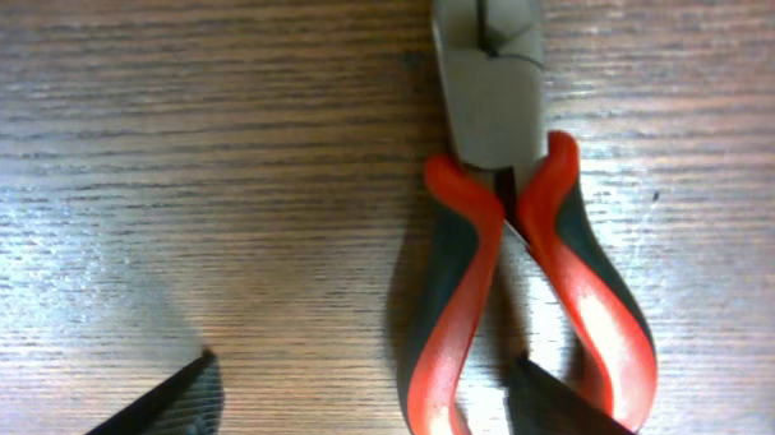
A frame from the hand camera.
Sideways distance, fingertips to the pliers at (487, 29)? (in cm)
1.7 cm to the right
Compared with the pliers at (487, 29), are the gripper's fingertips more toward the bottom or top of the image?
bottom
